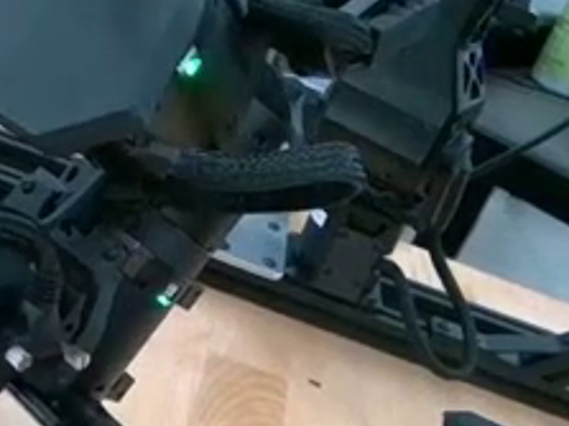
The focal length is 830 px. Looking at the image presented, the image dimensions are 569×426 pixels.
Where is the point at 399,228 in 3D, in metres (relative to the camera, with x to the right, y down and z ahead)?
(0.066, 0.010, 0.516)

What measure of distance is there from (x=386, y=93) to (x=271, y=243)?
13.8 cm

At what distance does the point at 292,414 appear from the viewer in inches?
17.15

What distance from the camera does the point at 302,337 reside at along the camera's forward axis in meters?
0.508

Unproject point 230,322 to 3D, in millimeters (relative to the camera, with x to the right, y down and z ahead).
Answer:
(-33, 65, 491)

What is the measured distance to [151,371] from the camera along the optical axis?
421mm

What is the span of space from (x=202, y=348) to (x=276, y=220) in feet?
0.485

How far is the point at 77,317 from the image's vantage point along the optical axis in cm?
22.7

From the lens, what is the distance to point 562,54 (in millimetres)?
1059

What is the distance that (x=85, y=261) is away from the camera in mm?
223

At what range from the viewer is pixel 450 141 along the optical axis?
467mm

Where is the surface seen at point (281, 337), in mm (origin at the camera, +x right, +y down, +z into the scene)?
(-3, 75, 499)

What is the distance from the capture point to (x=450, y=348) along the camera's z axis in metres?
0.532

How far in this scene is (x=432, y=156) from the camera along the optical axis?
46.7 cm
